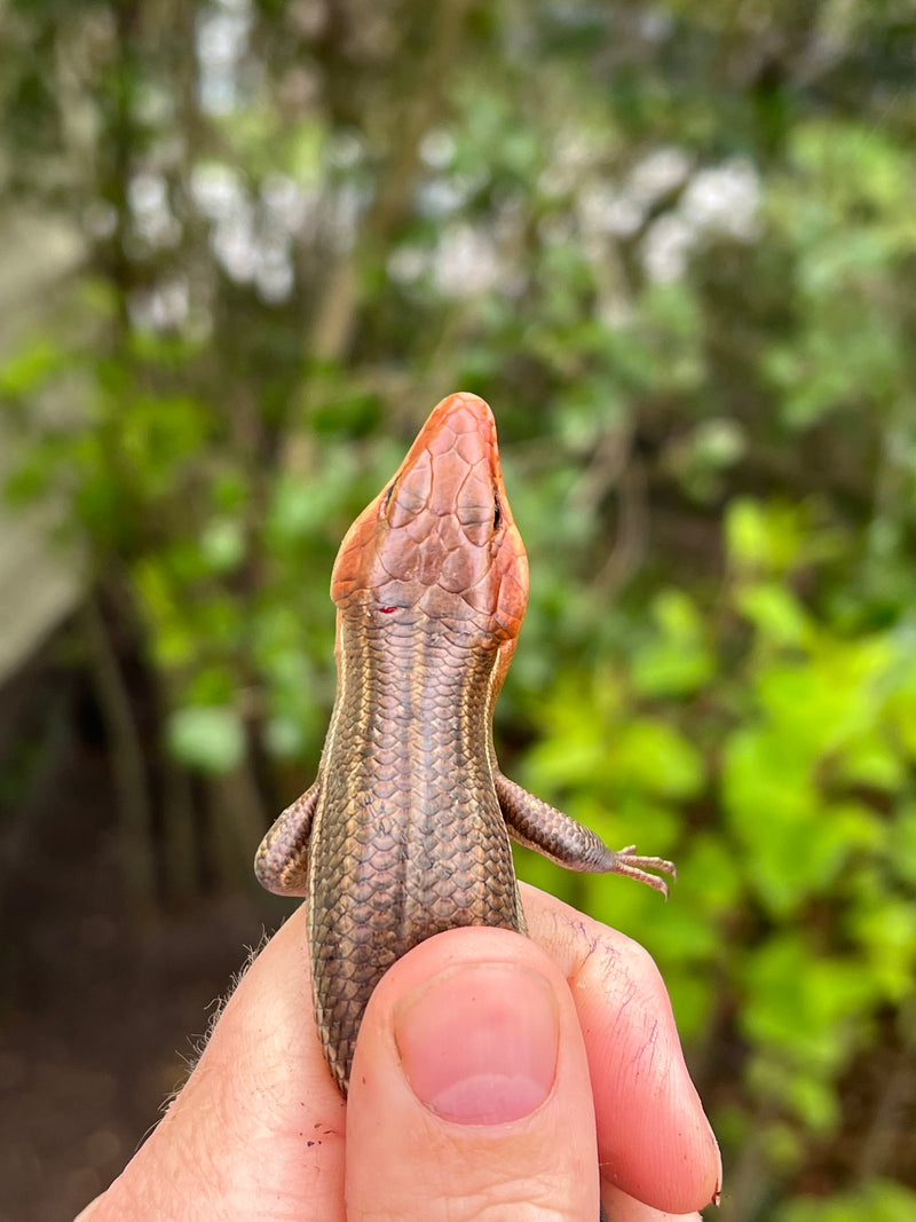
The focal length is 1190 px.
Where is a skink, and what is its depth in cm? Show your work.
Pixel: (421, 732)
Edge pixels: (344, 1089), (465, 395)
Span in pixels = sqrt((465 - 344)^2 + (1089 - 395)^2) = 704 px
Physical span ≈ 6.4 cm
Distance from the camera = focal length * physical span / span in pixels = 1190 * 6.4 / 704 = 10.8 cm
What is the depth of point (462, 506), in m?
0.112
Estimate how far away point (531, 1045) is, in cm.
9.4
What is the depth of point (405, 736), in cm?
10.4
